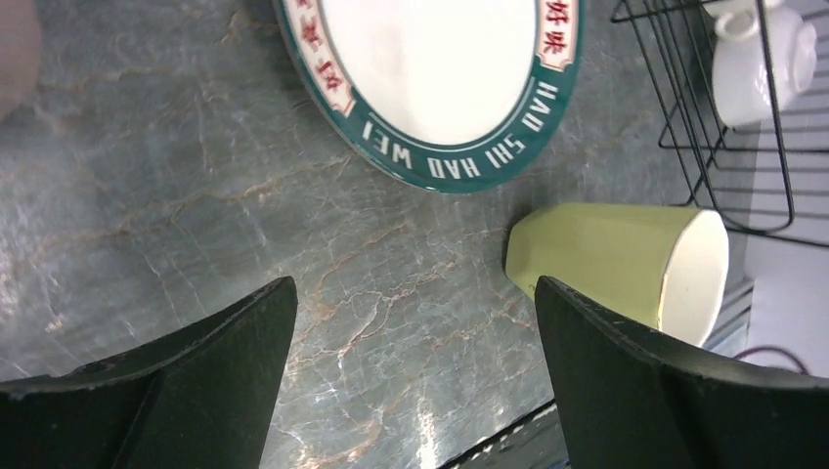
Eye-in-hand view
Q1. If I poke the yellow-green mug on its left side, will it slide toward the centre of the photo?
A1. no

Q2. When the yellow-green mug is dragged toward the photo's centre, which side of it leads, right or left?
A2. left

